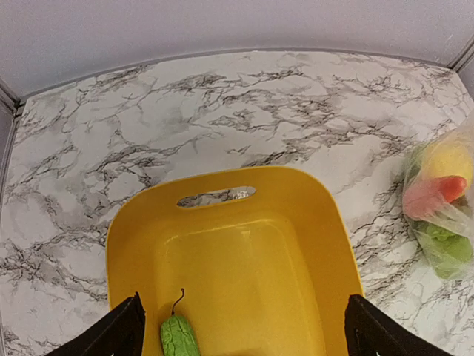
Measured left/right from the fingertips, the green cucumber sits seven centimetres to the left.
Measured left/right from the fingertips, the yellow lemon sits twenty-five centimetres to the right.
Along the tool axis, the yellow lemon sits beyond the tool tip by fifteen centimetres.
